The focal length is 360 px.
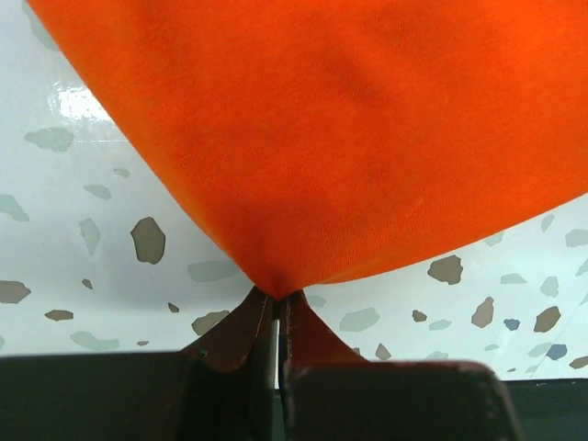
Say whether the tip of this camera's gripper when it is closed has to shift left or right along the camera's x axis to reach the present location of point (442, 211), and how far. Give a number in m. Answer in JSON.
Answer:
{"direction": "right", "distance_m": 0.062}

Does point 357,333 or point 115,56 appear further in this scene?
point 357,333

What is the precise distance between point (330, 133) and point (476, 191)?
0.197 feet

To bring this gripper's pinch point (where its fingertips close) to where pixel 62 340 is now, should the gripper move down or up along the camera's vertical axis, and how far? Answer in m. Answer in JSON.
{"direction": "down", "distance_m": 0.026}

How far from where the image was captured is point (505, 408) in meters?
0.031

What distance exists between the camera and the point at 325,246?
136 mm

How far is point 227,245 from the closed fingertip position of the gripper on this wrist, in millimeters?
29

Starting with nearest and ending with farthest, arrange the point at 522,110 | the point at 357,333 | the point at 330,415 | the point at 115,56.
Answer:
the point at 330,415, the point at 115,56, the point at 522,110, the point at 357,333

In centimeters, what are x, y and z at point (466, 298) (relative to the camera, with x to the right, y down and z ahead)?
(8.1, 3.6, 17.4)

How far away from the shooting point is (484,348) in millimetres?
196

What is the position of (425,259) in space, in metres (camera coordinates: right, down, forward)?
(0.054, 0.015, 0.152)

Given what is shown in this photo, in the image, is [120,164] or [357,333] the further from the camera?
[357,333]

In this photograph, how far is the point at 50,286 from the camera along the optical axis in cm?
13.9

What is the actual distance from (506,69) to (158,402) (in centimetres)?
13.1

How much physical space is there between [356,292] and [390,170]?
0.204 feet

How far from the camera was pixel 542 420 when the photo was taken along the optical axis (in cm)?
23.8

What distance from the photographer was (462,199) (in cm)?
13.3

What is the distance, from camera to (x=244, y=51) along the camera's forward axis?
103mm

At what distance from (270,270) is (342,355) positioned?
0.068 meters

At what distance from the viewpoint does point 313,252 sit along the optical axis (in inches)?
5.37

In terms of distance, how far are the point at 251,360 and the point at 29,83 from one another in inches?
4.08

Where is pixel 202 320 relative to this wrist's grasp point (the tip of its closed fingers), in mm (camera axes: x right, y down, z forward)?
(-35, 18, 10)

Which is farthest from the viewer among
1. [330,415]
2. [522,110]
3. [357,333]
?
[357,333]

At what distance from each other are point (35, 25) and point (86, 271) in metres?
0.084

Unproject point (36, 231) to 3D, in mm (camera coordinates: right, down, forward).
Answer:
(-95, 3, 127)

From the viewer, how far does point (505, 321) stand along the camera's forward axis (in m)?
0.187

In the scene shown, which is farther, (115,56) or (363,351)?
(363,351)
